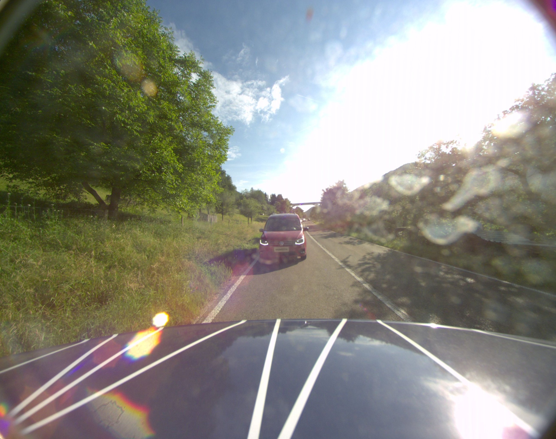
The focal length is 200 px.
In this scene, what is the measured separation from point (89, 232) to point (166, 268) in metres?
2.87

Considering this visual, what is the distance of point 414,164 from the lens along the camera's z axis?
1021cm

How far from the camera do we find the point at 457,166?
10954mm

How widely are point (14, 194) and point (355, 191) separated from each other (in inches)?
1511

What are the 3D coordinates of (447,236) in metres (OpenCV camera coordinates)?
(8.22, 0.74, 9.54)

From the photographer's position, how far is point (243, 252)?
357 inches

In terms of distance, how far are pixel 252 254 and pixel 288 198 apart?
6462 cm

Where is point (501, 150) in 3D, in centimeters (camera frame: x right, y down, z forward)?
(915, -293, 804)

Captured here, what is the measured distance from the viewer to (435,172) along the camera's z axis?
9.86 meters

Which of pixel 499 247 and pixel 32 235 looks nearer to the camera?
pixel 32 235

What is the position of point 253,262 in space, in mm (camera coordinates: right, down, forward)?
(-986, 1610, 7663)

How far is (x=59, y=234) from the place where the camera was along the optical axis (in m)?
5.31

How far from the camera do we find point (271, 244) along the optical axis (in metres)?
6.70

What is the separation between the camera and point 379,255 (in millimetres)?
8284

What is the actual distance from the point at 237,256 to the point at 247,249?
221cm

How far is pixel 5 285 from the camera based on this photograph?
3.31 meters

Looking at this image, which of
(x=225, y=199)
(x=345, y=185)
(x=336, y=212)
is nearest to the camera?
(x=225, y=199)

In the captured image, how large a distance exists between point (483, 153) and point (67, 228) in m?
16.8

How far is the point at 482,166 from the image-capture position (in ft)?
30.4

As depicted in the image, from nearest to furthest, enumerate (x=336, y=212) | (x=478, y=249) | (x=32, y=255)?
(x=32, y=255), (x=478, y=249), (x=336, y=212)

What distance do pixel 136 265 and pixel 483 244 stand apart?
12.7m

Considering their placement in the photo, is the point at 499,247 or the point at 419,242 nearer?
the point at 499,247

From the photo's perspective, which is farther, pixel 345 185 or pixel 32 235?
pixel 345 185
